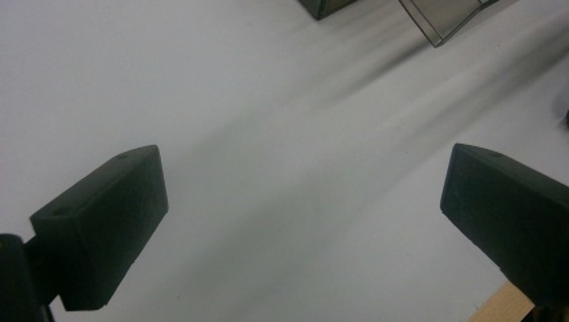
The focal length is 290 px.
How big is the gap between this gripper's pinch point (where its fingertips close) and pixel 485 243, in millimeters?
58

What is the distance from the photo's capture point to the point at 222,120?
0.651 ft

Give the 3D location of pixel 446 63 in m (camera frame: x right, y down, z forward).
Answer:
(0.134, -0.079, 0.237)

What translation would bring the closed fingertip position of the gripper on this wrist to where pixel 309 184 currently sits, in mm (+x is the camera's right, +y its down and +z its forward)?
(6, 9, 78)

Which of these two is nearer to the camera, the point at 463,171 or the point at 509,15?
the point at 463,171

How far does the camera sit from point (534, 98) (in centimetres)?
23.5

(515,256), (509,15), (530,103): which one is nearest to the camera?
(515,256)

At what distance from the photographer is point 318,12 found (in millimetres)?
230

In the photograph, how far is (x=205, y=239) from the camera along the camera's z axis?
172 mm

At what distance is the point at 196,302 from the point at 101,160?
10.5 cm

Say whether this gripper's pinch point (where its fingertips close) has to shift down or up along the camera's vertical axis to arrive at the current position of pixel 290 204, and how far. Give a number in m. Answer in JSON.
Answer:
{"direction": "down", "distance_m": 0.021}

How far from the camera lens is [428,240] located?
18.6 centimetres

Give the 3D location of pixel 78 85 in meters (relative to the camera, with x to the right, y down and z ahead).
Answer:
(-0.139, -0.051, 0.196)

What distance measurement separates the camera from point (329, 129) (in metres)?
0.205

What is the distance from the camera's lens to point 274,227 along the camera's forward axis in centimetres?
17.9

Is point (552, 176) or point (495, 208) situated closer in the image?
point (495, 208)

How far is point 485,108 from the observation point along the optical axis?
226 mm

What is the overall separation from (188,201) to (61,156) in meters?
0.085

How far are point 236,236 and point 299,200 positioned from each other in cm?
4.5

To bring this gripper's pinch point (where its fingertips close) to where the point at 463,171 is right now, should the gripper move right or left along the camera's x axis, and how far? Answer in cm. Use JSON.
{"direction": "right", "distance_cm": 4.4}

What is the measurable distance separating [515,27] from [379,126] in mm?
176

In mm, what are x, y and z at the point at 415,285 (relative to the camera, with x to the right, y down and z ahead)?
(81, 76, 176)

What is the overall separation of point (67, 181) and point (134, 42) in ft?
0.356

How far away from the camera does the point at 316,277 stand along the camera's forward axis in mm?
172

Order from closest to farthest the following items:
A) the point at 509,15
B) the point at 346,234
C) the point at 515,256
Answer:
the point at 515,256, the point at 346,234, the point at 509,15

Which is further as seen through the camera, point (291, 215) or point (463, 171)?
point (291, 215)

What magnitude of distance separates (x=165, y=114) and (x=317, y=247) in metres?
0.132
